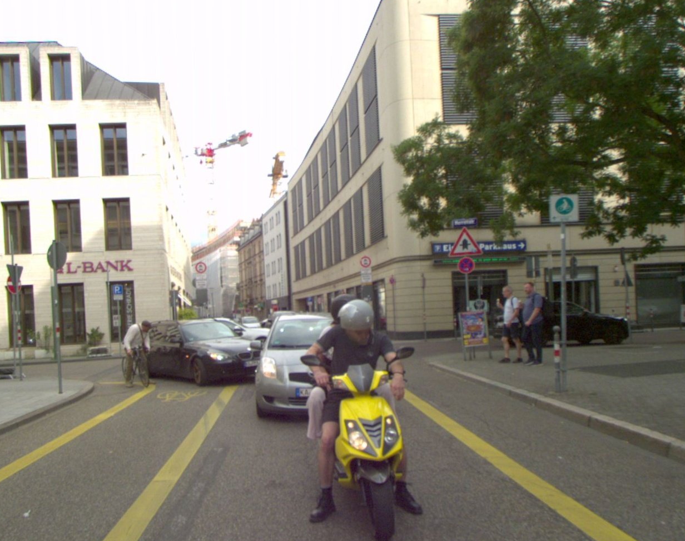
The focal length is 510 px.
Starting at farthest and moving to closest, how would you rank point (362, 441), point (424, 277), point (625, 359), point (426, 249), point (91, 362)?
point (426, 249)
point (424, 277)
point (91, 362)
point (625, 359)
point (362, 441)

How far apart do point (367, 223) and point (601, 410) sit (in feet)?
87.2

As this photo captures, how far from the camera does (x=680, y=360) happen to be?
11.9 m

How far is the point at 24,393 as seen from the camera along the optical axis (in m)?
10.6

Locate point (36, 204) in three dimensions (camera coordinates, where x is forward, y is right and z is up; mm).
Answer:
(23124, -14822, 3168)

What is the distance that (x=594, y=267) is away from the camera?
93.4 feet

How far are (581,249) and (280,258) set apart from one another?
47.1 meters

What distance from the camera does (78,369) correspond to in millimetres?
16657

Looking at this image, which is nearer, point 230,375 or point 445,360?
point 230,375

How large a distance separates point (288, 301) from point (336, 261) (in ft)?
80.7

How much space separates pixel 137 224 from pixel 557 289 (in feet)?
73.6

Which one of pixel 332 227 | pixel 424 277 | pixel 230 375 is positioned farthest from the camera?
pixel 332 227

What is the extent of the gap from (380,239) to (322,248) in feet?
61.7

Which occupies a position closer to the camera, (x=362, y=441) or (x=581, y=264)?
(x=362, y=441)

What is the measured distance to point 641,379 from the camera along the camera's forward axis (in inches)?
376

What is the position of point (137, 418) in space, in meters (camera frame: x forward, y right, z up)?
(8.04, -3.52, -2.51)

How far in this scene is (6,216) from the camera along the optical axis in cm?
2312

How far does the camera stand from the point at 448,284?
2675cm

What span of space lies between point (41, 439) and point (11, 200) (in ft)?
67.7

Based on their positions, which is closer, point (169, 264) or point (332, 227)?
point (169, 264)

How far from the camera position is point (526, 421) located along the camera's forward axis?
7.67m

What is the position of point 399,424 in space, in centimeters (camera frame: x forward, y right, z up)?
(342, 36, -105)

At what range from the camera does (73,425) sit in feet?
25.0
